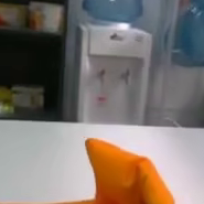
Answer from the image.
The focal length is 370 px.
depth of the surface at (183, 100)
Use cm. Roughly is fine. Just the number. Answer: 200
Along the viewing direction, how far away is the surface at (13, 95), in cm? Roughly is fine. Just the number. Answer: 176
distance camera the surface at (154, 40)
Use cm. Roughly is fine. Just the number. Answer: 184
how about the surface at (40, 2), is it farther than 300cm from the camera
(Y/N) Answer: N
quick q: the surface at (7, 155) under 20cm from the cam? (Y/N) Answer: N
